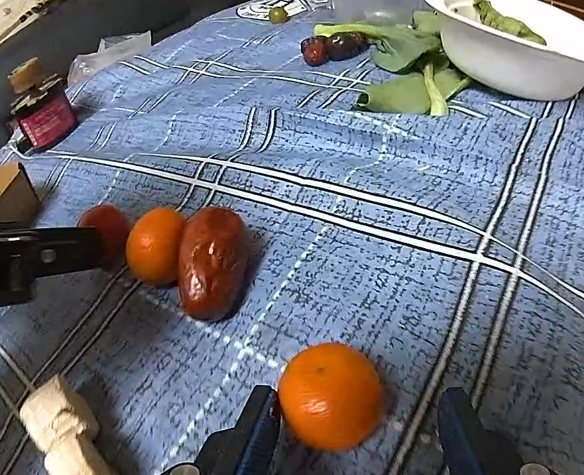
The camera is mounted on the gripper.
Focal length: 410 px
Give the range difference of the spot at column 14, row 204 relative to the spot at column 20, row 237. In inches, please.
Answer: 5.3 in
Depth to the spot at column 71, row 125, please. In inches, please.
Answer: 14.1 in
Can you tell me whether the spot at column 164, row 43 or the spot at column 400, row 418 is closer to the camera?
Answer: the spot at column 400, row 418
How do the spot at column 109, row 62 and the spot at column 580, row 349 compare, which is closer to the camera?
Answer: the spot at column 580, row 349
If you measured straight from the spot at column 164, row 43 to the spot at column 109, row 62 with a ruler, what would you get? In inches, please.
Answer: 14.8 in
